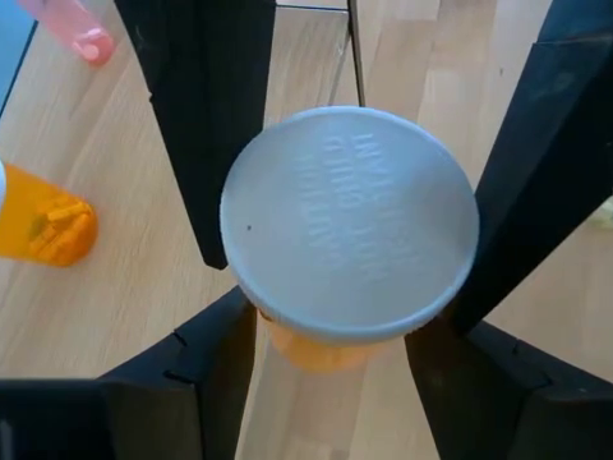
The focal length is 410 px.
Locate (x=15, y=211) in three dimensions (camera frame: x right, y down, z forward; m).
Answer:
(-0.122, -0.008, 0.170)

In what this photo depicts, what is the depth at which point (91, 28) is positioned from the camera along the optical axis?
231mm

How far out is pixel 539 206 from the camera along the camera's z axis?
70 mm

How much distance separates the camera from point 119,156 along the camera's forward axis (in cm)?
23.2

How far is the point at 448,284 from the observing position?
71 millimetres

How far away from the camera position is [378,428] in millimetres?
305

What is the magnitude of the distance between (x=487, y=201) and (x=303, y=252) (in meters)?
0.037

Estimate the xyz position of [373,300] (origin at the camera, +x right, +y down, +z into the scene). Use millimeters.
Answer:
(11, 12, 69)

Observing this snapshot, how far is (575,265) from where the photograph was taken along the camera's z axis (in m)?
0.309

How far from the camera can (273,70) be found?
0.729 feet

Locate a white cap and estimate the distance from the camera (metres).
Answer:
(350, 224), 0.073 metres

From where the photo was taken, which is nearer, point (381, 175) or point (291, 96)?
point (381, 175)

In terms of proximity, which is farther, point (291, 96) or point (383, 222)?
point (291, 96)

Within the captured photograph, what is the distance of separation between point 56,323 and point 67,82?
0.144 m

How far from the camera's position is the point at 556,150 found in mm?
65

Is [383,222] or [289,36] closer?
[383,222]

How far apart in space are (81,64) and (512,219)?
26.6cm

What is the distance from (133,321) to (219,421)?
0.160 meters
